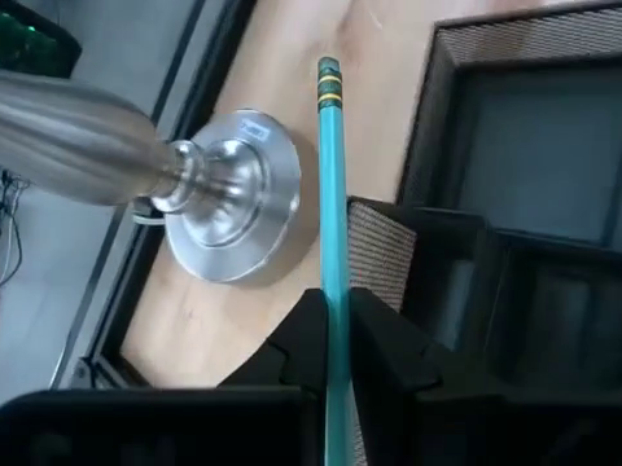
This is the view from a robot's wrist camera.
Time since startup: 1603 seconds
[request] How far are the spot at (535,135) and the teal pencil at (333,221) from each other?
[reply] 6.9 inches
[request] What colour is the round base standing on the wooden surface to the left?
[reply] Silver
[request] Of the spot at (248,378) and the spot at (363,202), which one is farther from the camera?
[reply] The spot at (363,202)
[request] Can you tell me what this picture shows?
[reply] A gripper is holding a pencil above a wooden surface with mesh organizer trays on the right and a shiny round-based object, possibly a lamp, on the left.
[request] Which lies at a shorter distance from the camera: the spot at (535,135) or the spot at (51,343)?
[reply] The spot at (535,135)
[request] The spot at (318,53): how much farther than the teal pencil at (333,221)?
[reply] 8.5 inches
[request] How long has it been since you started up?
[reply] 1603 seconds
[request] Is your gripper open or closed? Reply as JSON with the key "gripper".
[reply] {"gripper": "closed"}
